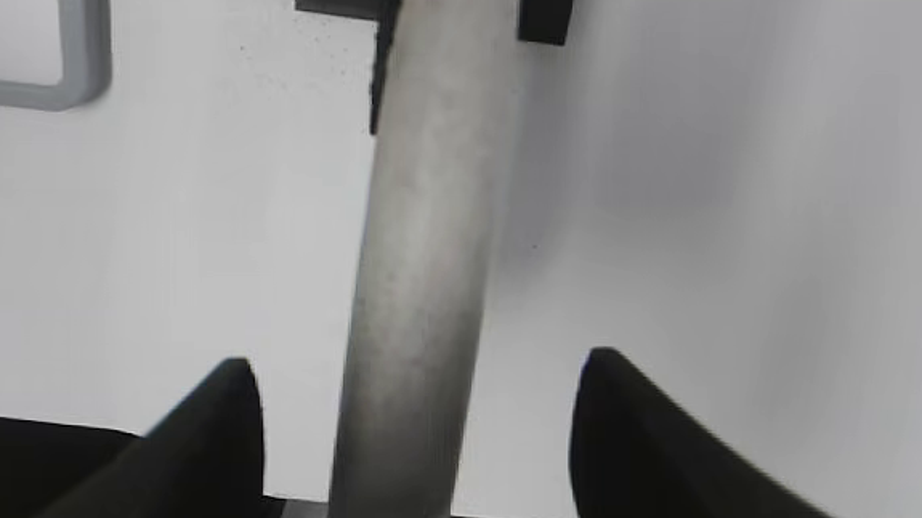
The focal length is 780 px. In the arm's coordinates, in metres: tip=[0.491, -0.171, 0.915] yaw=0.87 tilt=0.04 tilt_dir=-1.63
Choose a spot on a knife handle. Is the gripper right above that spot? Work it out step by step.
Knife handle: at (425, 267)
Spot straight below the gripper: (420, 419)
Gap right in the image ≈ 0.001 m
Gap up in the image ≈ 0.030 m
Image right, in the arm's axes = (cos(yaw), sin(yaw)) = (cos(0.87), sin(0.87)) = (0.645, 0.764)
Image up, in the arm's axes = (-sin(yaw), cos(yaw)) = (-0.764, 0.645)
Move = gap right × image right + gap up × image up = 0.001 × (0.645, 0.764) + 0.030 × (-0.764, 0.645) = (-0.022, 0.020) m
Goal = tip + move = (0.491, -0.171) + (-0.022, 0.020) = (0.469, -0.151) m
Distance to move = √((-0.022)² + 0.020²) = 0.030 m
Lined up (within 0.02 m)? 0.030 ≥ 0.02, so no
